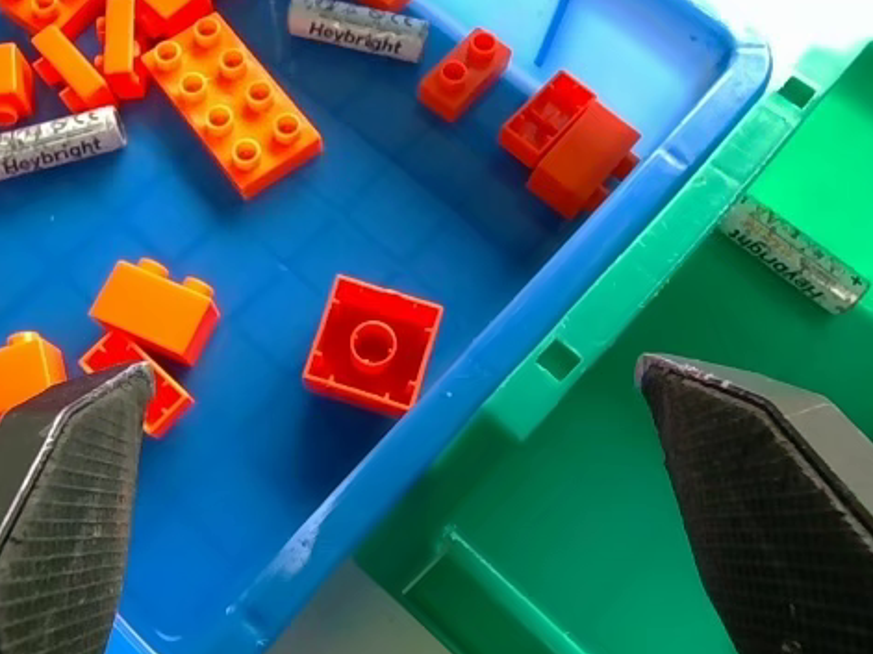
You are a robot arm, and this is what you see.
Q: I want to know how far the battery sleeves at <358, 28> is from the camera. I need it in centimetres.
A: 24 cm
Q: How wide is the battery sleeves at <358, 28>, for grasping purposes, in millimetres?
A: 14 mm
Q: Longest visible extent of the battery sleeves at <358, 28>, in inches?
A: 2 in
